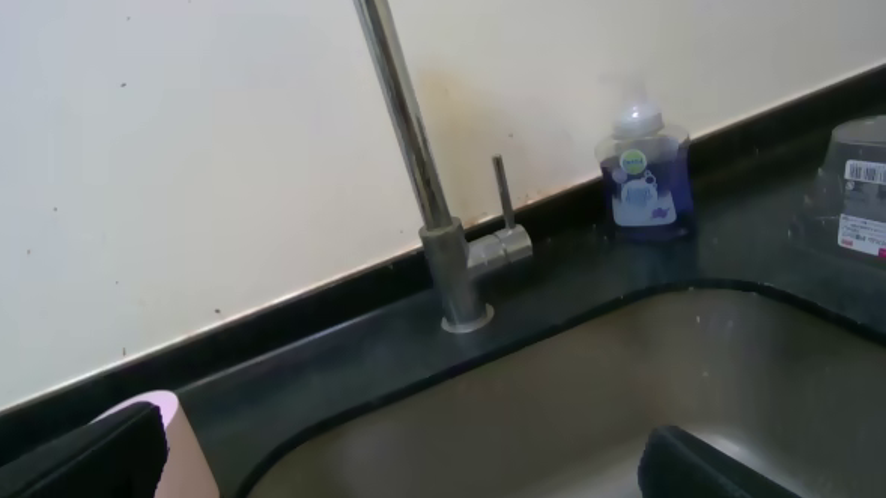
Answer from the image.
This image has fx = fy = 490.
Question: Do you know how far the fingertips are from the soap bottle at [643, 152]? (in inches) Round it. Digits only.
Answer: 17

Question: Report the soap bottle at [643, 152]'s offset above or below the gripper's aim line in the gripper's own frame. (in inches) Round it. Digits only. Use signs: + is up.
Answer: -2

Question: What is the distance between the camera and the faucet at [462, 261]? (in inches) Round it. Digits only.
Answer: 17

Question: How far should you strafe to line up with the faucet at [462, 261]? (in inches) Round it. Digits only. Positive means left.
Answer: -2

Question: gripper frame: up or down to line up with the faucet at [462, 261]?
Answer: down

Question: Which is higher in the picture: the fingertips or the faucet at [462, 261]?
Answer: the faucet at [462, 261]

